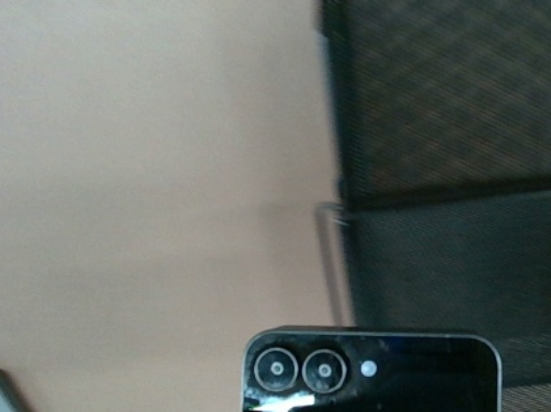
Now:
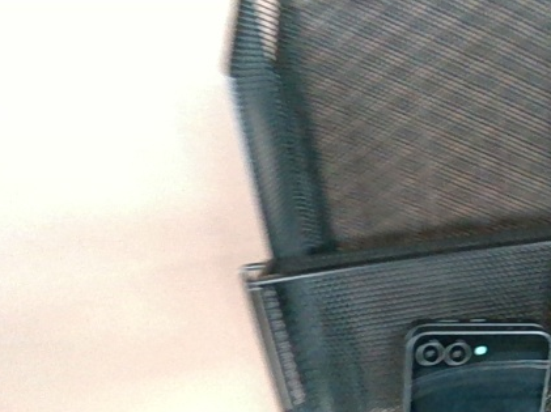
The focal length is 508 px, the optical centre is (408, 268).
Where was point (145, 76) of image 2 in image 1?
[203, 32]
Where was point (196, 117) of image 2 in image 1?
[249, 72]
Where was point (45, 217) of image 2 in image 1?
[98, 164]
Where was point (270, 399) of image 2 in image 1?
hidden
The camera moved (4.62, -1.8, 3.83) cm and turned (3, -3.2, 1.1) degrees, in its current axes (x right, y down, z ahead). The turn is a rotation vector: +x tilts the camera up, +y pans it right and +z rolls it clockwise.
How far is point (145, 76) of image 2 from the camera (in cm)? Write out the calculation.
In image 1: (203, 32)
Lens distortion: small
With the camera's turn undone = (203, 32) rotated by (-3, 3.2, -1.1) degrees = (235, 72)
Disparity in x = 235 - 145 = 90 px
Pixels from centre = 235 - 408 = -173 px
Depth = (focal length × move right - pixels from centre × move ahead) / disparity = (508 × 4.62 - (-173) × 3.83) / 90 = (2346.96 - (-662.59)) / 90 = 3009.55 / 90 = 33.4 cm
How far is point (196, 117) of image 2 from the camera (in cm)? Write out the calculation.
In image 1: (249, 72)
Lens distortion: small
With the camera's turn undone = (249, 72) rotated by (-3, 3.2, -1.1) degrees = (279, 107)
Disparity in x = 279 - 196 = 83 px
Pixels from centre = 279 - 408 = -129 px
Depth = (focal length × move right - pixels from centre × move ahead) / disparity = (508 × 4.62 - (-129) × 3.83) / 83 = (2346.96 - (-494.07)) / 83 = 2841.03 / 83 = 34.2 cm
